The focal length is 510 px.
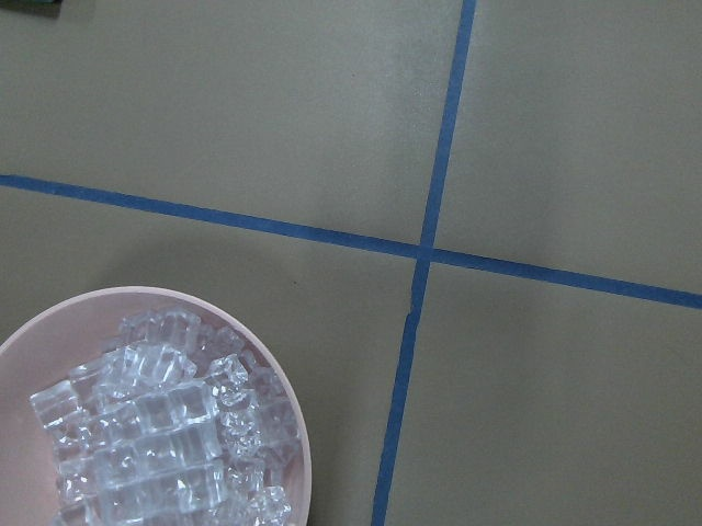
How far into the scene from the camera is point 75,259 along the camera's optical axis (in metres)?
0.39

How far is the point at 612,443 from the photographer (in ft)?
1.14

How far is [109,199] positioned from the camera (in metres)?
0.39

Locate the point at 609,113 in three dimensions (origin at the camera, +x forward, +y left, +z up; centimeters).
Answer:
(37.3, -18.9, 10.9)

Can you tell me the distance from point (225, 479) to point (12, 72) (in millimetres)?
362

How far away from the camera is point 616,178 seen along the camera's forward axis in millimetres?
367

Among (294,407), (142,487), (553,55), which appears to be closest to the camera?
(294,407)

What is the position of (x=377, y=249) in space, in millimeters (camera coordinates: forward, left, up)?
(373, -19, 9)

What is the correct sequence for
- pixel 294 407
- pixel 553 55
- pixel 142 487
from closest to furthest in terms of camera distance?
pixel 294 407
pixel 142 487
pixel 553 55

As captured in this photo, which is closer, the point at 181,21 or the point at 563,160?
the point at 563,160

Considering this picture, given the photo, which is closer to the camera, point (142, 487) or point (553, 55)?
point (142, 487)

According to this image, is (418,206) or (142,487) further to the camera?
(418,206)

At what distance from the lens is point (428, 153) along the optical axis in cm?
37.9

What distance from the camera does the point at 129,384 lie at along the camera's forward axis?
31.1 cm

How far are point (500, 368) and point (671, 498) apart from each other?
0.463 ft

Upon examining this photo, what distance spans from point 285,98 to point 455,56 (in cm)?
13.3

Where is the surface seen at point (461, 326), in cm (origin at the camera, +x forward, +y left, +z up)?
(36.3, -7.8, -4.6)

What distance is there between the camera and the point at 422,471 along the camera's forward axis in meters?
0.35

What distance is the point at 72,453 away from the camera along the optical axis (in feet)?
1.06

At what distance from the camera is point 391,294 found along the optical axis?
369 mm

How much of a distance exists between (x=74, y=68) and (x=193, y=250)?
18.1cm

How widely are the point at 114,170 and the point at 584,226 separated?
0.35 meters

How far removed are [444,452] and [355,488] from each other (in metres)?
0.07
